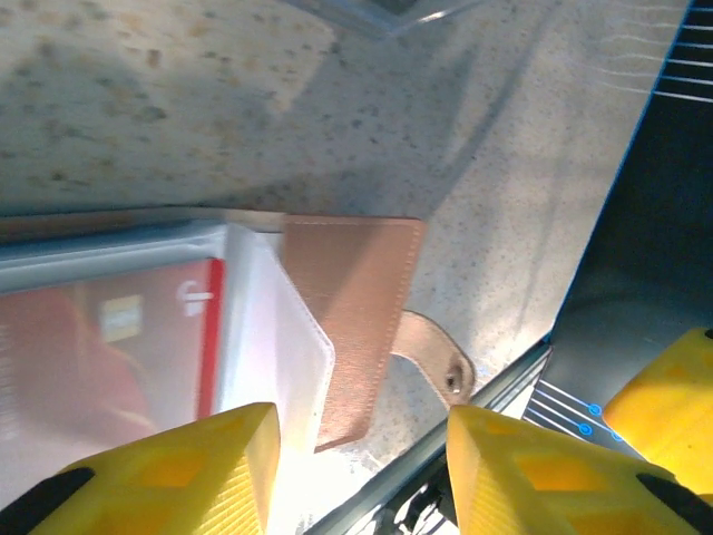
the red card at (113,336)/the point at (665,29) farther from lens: point at (665,29)
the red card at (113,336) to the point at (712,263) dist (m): 0.646
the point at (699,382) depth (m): 0.106
